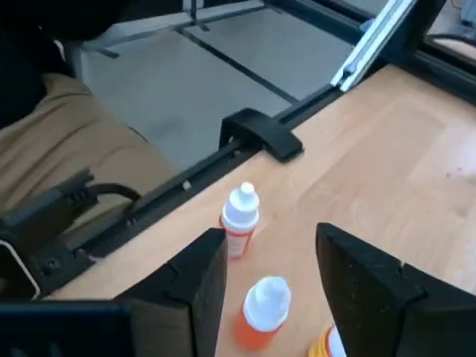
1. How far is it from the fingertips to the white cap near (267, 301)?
That's about 1.1 inches.
